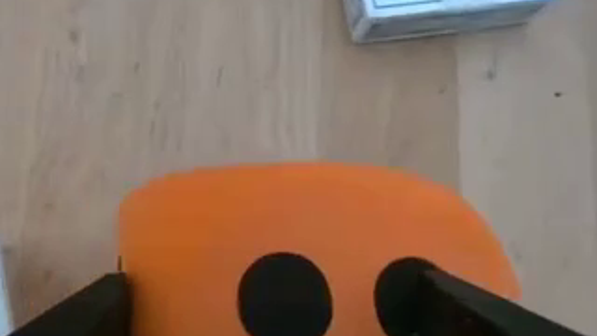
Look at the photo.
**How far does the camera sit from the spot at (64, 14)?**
19.6 cm.

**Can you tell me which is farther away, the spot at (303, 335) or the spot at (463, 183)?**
The spot at (463, 183).

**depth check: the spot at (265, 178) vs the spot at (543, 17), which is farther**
The spot at (543, 17).

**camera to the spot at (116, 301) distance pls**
8.8 cm.

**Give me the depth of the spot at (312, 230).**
10.4 cm.

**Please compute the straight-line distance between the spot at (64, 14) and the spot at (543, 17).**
16.8 cm.

